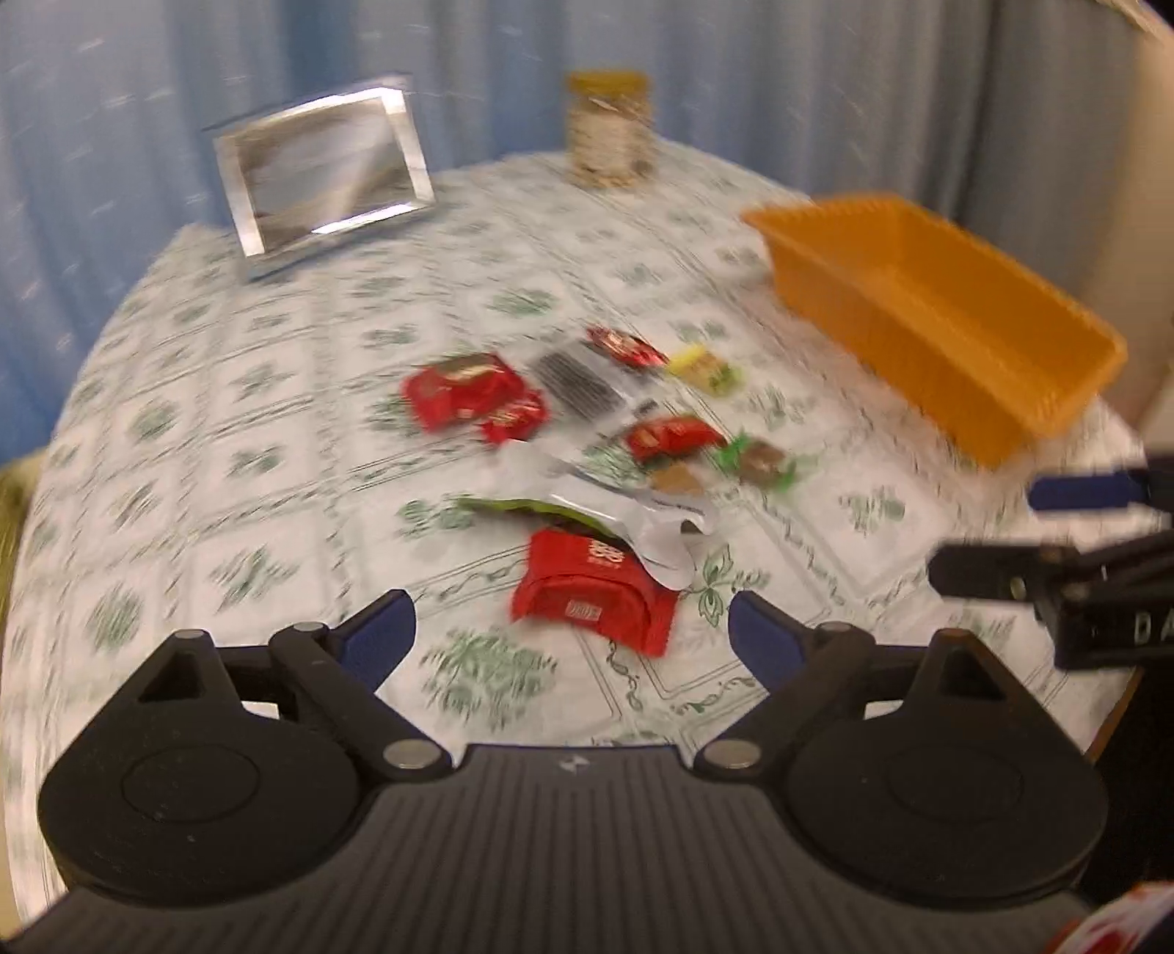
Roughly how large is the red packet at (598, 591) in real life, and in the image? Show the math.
Physical size ≈ 6.3 cm
Edge pixels: (525, 571), (675, 613)
Size in the image = √((675 - 525)² + (613 - 571)²) = 156 px
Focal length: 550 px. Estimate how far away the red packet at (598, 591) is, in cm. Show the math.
Distance = focal length · physical size / size in the image = 550 · 6.3 / 156 = 22.2 cm
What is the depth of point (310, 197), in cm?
45.3
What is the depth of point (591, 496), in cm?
24.1
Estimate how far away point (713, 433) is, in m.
0.270
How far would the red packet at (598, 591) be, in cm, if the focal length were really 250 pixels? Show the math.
Distance = focal length · physical size / size in the image = 250 · 6.3 / 156 = 10.1 cm
